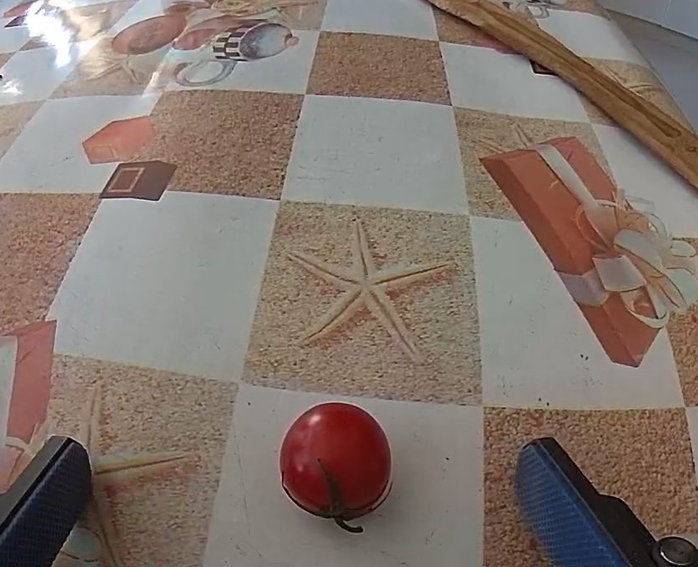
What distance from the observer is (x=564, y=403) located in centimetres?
12.5

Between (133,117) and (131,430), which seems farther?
(133,117)

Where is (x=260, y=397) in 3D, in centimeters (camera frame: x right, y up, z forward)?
(-2.2, -2.8, 12.3)

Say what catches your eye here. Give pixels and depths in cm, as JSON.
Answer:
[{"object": "tomato", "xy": [333, 468], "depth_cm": 9.7}]

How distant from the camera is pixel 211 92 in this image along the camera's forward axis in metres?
0.205

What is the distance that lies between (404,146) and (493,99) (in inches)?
2.27

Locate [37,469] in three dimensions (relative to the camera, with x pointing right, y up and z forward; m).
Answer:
(-0.061, -0.037, 0.083)

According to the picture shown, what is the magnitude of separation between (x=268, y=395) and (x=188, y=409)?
2.1cm

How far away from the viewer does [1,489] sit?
101 millimetres

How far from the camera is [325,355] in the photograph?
5.18 inches

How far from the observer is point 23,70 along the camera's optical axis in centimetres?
22.9

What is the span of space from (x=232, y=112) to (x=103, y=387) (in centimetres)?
12.3

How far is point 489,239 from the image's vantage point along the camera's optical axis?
0.158 m

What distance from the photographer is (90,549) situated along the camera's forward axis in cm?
9.6

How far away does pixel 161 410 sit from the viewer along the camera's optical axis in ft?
0.391

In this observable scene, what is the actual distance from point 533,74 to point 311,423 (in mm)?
206

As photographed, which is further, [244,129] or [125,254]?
[244,129]

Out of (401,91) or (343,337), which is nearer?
(343,337)
